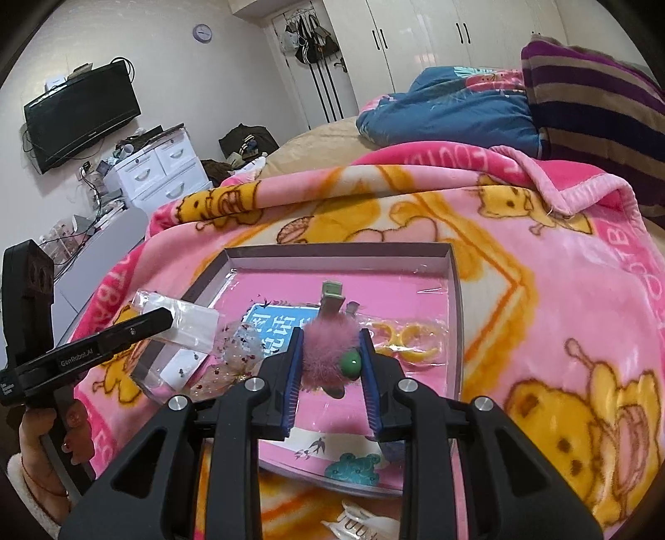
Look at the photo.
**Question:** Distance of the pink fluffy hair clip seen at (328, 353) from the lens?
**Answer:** 0.107 m

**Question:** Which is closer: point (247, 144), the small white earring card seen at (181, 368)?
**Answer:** The small white earring card seen at (181, 368)

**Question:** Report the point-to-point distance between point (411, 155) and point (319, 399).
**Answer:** 0.414 m

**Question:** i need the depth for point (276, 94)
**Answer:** 2.504 m

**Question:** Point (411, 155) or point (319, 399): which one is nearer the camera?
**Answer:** Point (319, 399)

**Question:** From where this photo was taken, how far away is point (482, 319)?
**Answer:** 0.207 m

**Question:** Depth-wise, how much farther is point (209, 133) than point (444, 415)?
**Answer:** 1.711 m

